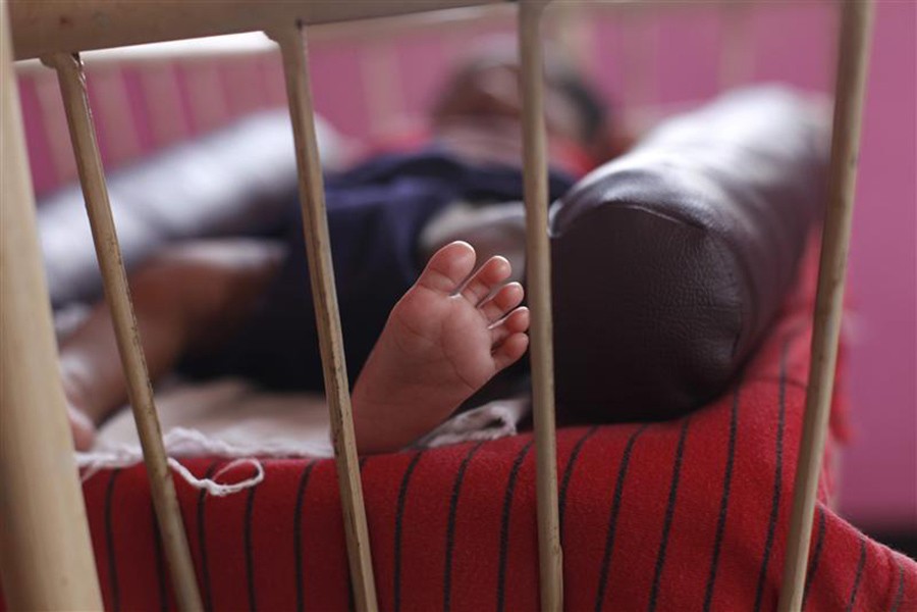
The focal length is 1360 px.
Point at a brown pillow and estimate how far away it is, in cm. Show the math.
Position in the image: (683, 255)
Edges: (573, 417), (793, 93)
Span in pixels = √((793 - 573)² + (417 - 93)²) = 392 px
Physical span ≈ 22.0 cm
Depth = focal length · physical span / span in pixels = 1360 · 22.0 / 392 = 76.3 cm
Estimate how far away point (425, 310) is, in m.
0.719
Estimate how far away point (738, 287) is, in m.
0.754
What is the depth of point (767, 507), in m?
0.710
